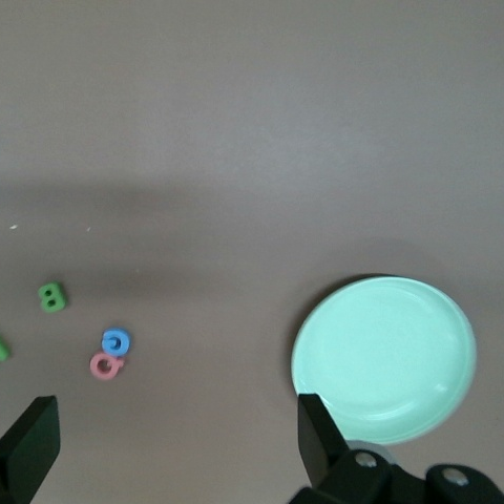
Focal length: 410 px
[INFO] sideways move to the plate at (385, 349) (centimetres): right 22.0
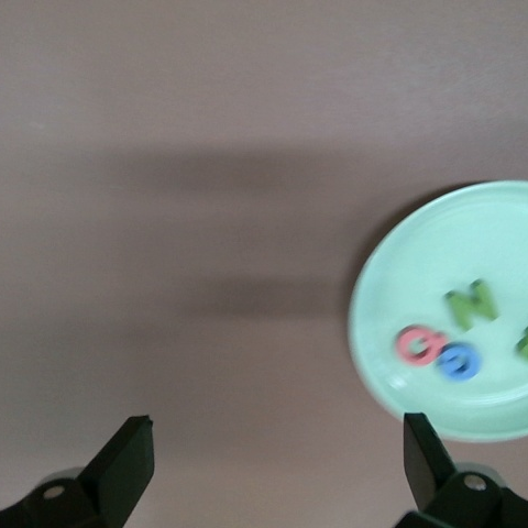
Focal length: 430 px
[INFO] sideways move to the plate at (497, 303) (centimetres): right 15.6
